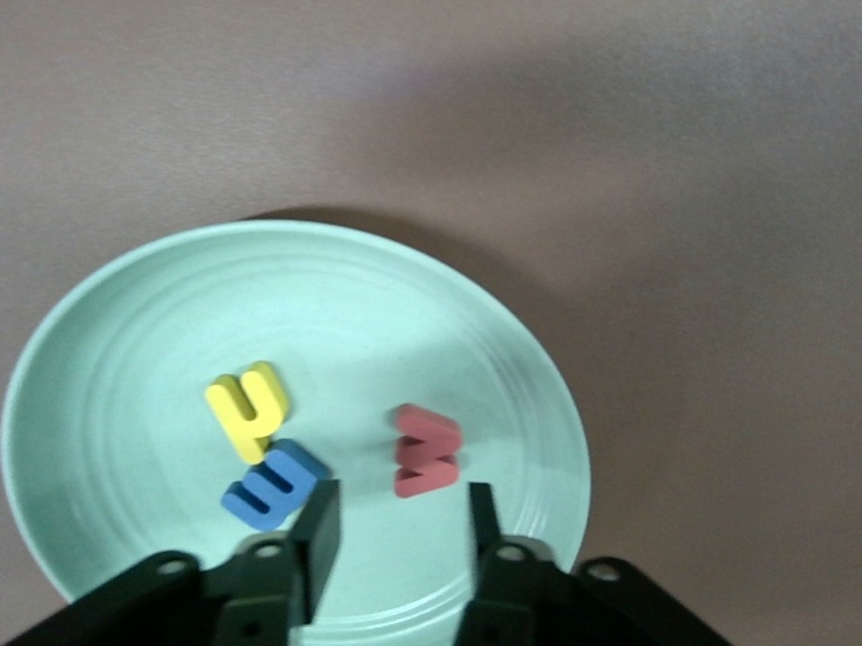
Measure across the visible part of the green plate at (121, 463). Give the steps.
Actual span ≈ 18.9 cm
Edge pixels: (12, 375), (588, 486)
Span in the image = sqrt((588 - 12)^2 + (486 - 375)^2) = 587 px
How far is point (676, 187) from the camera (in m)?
0.170
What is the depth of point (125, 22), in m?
0.152
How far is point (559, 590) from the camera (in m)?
0.111
